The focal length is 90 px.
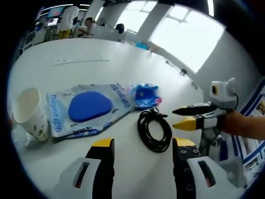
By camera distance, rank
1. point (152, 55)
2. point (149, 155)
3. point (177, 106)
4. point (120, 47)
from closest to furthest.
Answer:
point (149, 155) → point (177, 106) → point (120, 47) → point (152, 55)

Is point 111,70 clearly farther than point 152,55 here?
No

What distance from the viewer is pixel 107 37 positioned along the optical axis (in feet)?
3.70

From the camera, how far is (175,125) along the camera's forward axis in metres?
0.17

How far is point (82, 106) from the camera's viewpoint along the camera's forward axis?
0.538ft

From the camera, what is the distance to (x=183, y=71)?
131.2cm

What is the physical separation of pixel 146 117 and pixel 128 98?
0.07 m

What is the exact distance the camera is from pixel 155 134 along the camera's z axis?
22.3 centimetres

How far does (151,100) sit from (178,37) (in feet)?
7.94

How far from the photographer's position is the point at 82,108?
16.2 cm

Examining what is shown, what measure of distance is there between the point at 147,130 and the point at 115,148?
0.292ft

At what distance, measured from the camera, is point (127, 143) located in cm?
17.3

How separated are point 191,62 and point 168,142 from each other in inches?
88.16

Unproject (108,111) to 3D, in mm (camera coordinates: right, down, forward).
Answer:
(-77, 24, 198)

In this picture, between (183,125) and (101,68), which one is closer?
(183,125)

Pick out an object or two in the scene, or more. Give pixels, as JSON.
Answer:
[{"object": "cup", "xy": [30, 111]}, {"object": "clear package", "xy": [89, 108]}]

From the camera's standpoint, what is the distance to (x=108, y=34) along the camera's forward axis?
1100 mm

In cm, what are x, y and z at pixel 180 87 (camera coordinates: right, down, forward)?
(30.7, -11.3, 63.4)
